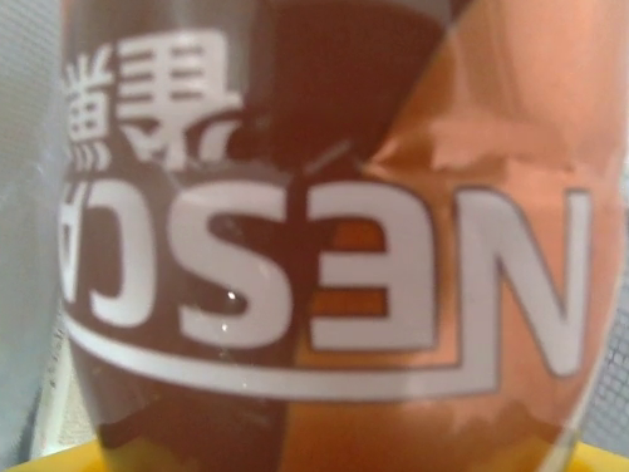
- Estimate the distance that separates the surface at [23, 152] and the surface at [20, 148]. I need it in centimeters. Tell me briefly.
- The distance is about 0.2 cm.
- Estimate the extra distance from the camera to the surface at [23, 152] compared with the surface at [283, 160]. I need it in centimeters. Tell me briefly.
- My estimate is 14.0 cm.
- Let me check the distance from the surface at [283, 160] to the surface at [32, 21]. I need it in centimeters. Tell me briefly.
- 15.5 cm or so.
